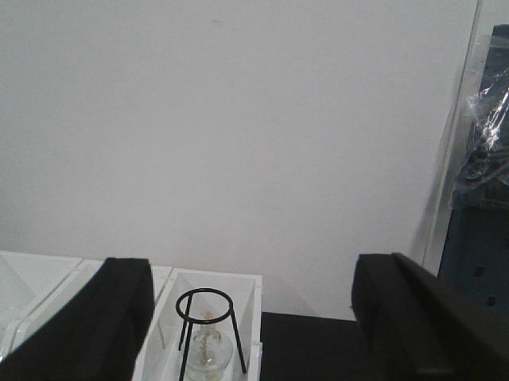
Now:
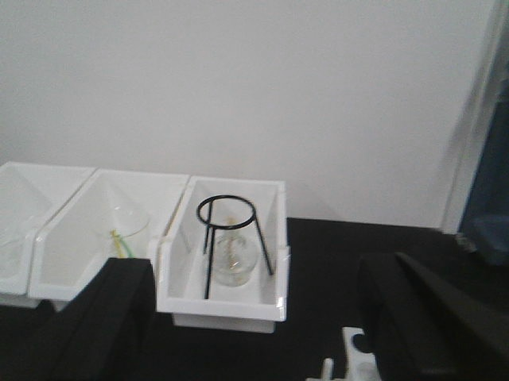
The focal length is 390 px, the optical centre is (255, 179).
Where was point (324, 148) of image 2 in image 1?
[299, 244]
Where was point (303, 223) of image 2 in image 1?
[280, 318]
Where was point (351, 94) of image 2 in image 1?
[322, 197]
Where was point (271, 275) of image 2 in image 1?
[245, 373]
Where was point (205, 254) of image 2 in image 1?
[180, 350]
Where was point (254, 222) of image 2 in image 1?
[230, 317]
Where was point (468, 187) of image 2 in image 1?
hidden
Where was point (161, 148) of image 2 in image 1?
[146, 241]
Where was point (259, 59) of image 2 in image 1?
[241, 165]
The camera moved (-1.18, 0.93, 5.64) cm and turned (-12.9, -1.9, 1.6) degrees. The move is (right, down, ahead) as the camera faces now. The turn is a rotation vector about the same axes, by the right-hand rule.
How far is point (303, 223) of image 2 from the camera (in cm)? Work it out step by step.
In image 1: (280, 318)
Lens distortion: small
With the camera's turn undone = (280, 318) rotated by (12.9, 1.9, -1.6) degrees = (294, 224)
Shift in x = 294 - 303 = -9 px, too small to triangulate
Depth by eye ≈ 72.5 cm
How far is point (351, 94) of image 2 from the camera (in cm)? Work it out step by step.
In image 1: (322, 197)
Lens distortion: small
With the camera's turn undone = (322, 197) rotated by (12.9, 1.9, -1.6) degrees = (336, 106)
Shift in x = 336 - 351 = -15 px
Pixels from centre = 336 - 255 = 81 px
Depth = (focal length × move right - pixels from centre × move ahead) / shift = (390 × (-1.18) - 81 × 5.64) / (-15) = (-460.2 - 456.84) / (-15) = -917.04 / (-15) = 61.1 cm
